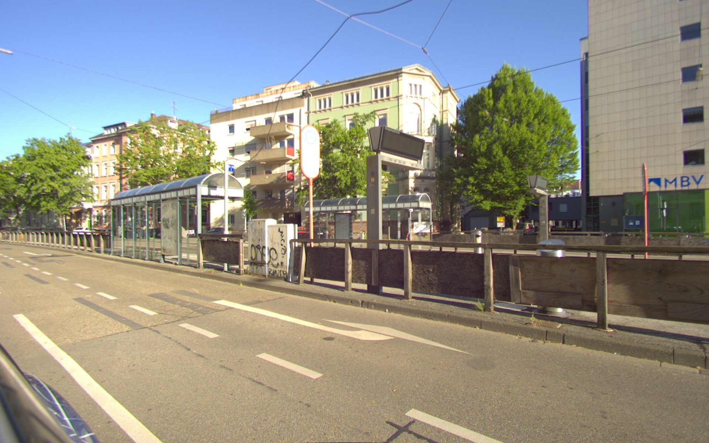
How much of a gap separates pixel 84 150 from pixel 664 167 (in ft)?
244

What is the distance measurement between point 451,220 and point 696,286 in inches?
1474

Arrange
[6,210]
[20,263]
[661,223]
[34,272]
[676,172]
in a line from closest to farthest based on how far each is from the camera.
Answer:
[34,272] → [20,263] → [661,223] → [676,172] → [6,210]

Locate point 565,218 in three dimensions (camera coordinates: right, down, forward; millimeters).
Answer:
(37685, -248, 63997)

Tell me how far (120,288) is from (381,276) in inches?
252

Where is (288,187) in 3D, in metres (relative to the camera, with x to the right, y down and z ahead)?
(-6.80, -3.63, 41.76)

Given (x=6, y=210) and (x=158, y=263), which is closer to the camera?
(x=158, y=263)

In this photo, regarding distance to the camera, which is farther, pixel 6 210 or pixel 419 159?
pixel 6 210

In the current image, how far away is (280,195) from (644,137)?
35.2m

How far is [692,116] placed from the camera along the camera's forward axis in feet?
108

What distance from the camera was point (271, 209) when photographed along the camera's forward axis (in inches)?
1619

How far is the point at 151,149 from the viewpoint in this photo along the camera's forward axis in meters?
39.2

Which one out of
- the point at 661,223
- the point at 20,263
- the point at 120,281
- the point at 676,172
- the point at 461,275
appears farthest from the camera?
the point at 676,172

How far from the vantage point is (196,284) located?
30.4 ft

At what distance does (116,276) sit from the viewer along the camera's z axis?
431 inches

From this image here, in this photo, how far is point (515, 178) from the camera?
29009 millimetres

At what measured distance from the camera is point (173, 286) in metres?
8.96

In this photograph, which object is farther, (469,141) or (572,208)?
(572,208)

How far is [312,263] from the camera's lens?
8.23 meters

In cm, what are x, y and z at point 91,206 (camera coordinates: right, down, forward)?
(-4258, -223, 6099)

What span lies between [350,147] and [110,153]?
152 feet

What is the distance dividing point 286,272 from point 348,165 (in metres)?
22.4

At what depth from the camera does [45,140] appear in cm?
5435
